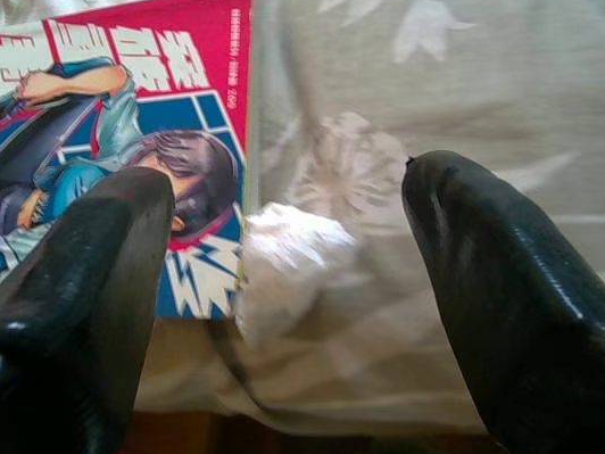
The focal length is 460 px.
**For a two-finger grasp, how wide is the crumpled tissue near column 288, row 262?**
approx. 5.2 cm

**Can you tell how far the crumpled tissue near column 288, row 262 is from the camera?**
approx. 18.1 cm

